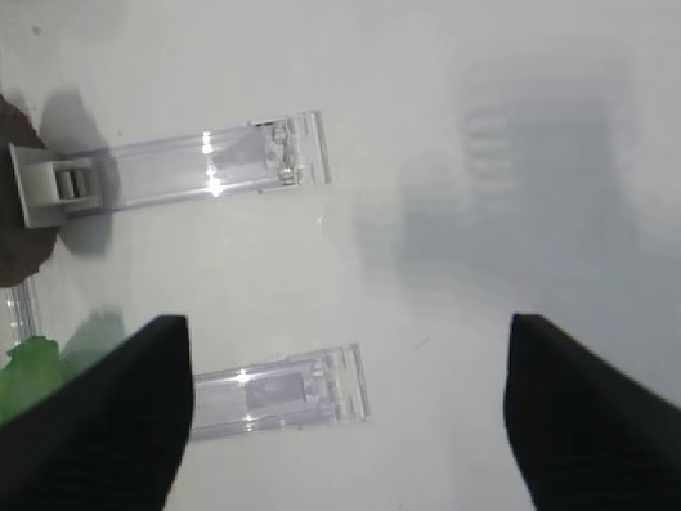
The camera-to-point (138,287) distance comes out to 0.337 m.
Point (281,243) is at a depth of 0.329 m.
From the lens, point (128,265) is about 0.336 m away.
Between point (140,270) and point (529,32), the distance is 0.234 m.
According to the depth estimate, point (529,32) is 0.309 m from the camera.
